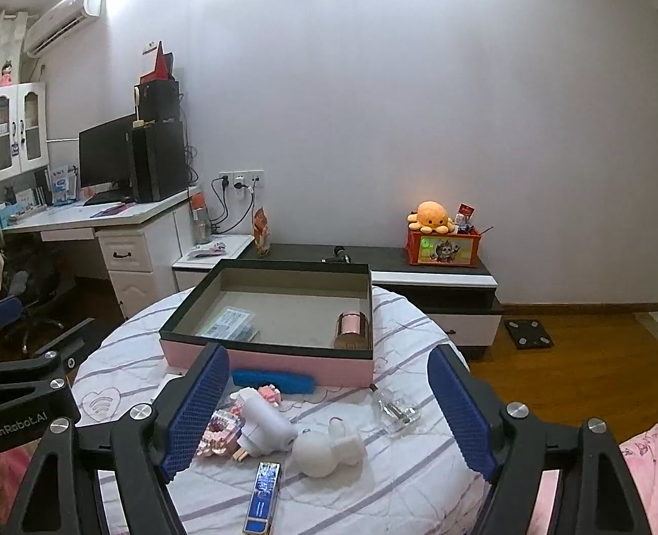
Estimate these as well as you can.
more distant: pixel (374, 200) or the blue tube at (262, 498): pixel (374, 200)
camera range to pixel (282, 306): 51.9 centimeters
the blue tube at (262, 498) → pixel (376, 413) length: 15.7 centimeters
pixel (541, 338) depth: 140.3 centimeters
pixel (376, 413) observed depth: 31.8 centimeters
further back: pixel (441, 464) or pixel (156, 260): pixel (156, 260)
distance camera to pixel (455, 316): 125.8 centimeters
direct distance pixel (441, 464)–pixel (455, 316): 109.7 centimeters
